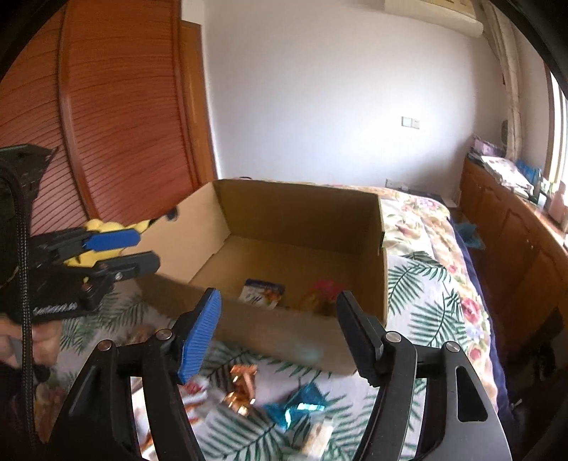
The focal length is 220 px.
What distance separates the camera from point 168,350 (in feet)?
0.222

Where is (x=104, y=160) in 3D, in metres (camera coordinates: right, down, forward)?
(-0.737, -0.317, 0.662)

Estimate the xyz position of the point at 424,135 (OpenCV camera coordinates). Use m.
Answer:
(1.264, -0.859, 1.436)

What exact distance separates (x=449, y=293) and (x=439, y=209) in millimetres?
962

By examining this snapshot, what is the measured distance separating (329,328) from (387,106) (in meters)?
1.927

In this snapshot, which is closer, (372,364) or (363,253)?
(372,364)

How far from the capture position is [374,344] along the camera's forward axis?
0.070 meters

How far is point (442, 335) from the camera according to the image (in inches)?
8.67

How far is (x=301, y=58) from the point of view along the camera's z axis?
4.641 ft

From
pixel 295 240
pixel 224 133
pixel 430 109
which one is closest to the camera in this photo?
pixel 295 240

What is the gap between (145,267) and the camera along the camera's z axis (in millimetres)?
145

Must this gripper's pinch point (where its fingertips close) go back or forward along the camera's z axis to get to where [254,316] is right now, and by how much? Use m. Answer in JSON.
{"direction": "forward", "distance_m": 0.045}

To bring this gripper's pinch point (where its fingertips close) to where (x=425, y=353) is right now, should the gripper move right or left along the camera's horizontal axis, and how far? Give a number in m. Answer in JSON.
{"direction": "right", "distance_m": 0.057}

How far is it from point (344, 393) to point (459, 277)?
750 millimetres

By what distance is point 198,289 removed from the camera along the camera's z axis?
0.179m

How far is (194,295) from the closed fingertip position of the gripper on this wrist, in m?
0.105

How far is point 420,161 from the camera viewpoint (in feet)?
5.189

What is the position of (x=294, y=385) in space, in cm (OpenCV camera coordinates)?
(1.8, 17.1, 20.5)

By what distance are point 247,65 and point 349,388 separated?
227.6 centimetres

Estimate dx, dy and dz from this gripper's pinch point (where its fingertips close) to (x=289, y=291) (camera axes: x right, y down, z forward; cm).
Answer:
(1.6, 4.9, 19.7)

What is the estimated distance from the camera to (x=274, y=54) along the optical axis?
1.449 m

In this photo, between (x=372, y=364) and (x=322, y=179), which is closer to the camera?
(x=372, y=364)

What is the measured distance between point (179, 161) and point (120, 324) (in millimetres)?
1075

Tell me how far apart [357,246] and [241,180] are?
0.771 feet

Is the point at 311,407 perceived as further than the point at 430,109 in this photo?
No

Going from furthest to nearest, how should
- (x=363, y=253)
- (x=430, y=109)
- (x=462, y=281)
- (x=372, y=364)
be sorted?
(x=430, y=109) > (x=462, y=281) > (x=363, y=253) > (x=372, y=364)

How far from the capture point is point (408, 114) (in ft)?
4.571
